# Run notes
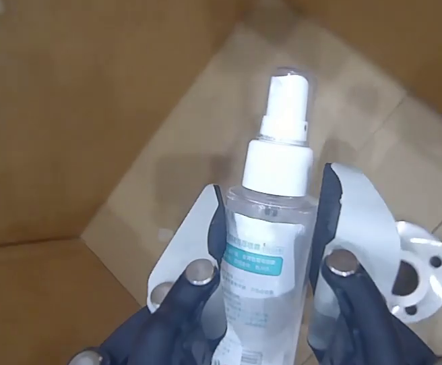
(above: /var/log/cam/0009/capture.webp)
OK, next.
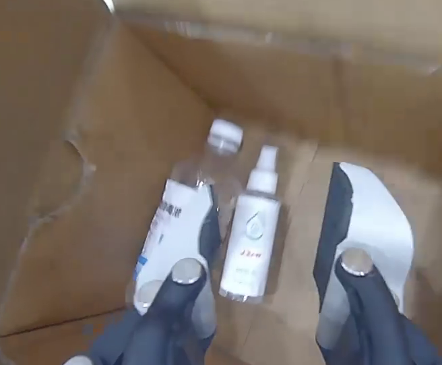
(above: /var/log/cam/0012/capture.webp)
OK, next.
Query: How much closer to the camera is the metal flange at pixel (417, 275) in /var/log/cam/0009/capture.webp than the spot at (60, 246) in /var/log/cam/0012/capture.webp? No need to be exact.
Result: 0.07 metres
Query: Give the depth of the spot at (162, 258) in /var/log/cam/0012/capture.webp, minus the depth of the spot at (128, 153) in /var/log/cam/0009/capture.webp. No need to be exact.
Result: -0.14 metres
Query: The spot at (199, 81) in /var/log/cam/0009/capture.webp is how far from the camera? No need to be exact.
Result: 0.23 metres
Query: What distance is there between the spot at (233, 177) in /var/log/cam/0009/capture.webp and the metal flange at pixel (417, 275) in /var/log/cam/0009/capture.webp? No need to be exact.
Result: 0.13 metres
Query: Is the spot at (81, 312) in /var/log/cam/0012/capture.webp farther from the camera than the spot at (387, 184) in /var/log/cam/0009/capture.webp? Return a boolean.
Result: true
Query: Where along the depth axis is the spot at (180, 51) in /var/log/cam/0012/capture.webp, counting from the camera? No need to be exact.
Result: 0.23 metres
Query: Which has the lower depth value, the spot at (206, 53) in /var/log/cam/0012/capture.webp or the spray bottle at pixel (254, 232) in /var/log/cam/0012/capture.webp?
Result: the spot at (206, 53) in /var/log/cam/0012/capture.webp
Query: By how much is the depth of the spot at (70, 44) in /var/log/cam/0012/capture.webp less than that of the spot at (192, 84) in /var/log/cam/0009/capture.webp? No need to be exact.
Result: 0.04 metres
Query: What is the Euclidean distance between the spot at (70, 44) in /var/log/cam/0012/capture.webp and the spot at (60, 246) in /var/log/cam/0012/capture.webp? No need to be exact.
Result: 0.13 metres
